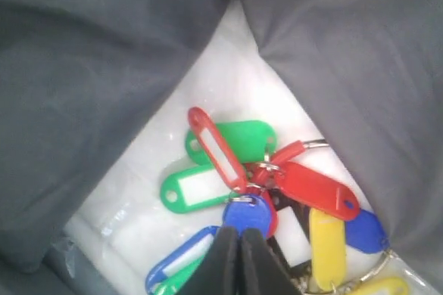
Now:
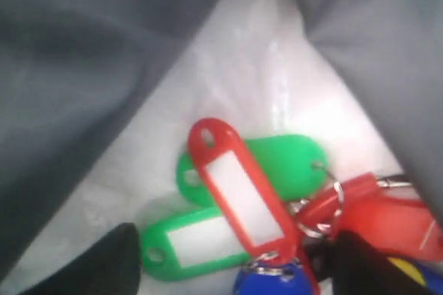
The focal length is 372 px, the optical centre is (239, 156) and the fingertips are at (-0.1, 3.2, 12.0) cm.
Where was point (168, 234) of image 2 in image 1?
[180, 182]
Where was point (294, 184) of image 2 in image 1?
[251, 153]
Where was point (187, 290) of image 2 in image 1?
[190, 220]
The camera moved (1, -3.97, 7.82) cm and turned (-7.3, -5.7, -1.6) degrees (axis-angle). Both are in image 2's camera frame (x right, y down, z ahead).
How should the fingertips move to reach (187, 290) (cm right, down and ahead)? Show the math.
Match in image 1: (190, 220)
Lens distortion: small
With the camera's turn undone = (190, 220) rotated by (7.3, 5.7, 1.6) degrees = (227, 171)
Shift in y = 171 - 290 = -119 px
Pixels from centre = 171 - 156 = 15 px
Depth = (focal length * move down - pixels from centre * move ahead) / shift = (372 * (-3.97) - 15 * 7.82) / (-119) = (-1476.84 - 117.3) / (-119) = -1594.14 / (-119) = 13.4 cm
Right of the camera = (x - centre x) * depth / focal length = (187 - 239) * 13.4 / 372 = -1.9 cm
Down from the camera = (y - centre y) * depth / focal length = (290 - 156) * 13.4 / 372 = 4.8 cm
From the fingertips = (right, down, depth) - fingertips = (-1.9, 4.8, 13.4) - (-0.1, 3.2, 12.0) = (-1.8, 1.6, 1.4) cm
Would the fingertips close on that exact spot? no
